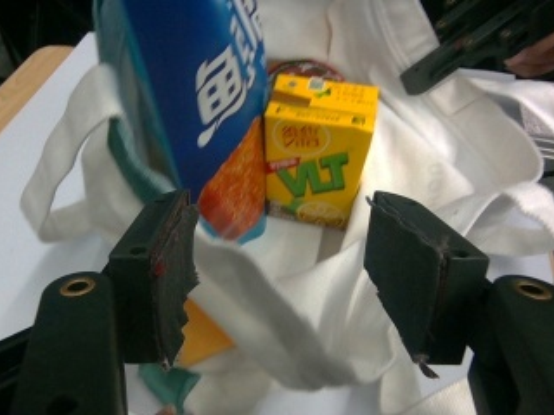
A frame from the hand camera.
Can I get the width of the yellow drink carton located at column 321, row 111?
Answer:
6.1 centimetres
